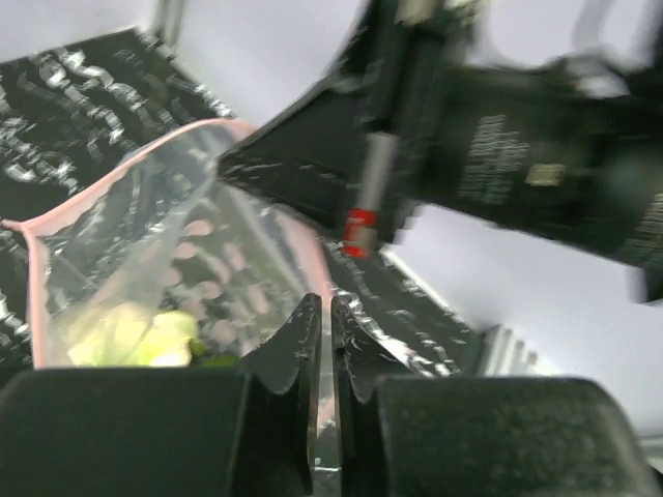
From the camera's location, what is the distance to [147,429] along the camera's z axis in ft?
0.119

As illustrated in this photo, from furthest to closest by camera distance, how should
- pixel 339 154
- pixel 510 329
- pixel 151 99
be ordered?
pixel 510 329
pixel 151 99
pixel 339 154

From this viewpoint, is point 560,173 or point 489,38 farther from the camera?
point 489,38

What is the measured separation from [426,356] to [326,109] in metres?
0.474

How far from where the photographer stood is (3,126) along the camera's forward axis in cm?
44.3

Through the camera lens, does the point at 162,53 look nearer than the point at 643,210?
No

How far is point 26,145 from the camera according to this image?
445 mm

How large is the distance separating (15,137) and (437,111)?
499 mm

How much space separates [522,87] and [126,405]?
0.150m

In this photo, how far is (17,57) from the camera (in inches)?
19.23

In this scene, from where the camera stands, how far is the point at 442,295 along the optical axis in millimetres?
650

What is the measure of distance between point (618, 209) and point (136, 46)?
0.662 meters

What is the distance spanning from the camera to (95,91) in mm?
519

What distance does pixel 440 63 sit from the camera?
128 millimetres

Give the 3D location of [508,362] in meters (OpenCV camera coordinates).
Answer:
(0.281, 0.178, 0.644)

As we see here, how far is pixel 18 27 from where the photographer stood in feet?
1.527

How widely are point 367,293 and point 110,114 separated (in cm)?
41.4

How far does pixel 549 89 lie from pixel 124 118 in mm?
530

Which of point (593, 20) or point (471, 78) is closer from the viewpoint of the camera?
point (471, 78)

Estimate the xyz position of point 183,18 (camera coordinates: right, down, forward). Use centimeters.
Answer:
(-23.2, -36.5, 62.3)

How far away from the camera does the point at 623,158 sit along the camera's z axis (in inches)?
4.97

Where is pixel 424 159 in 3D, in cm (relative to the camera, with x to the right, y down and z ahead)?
(3.3, -3.4, 14.7)

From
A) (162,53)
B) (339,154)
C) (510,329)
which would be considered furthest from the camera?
(510,329)
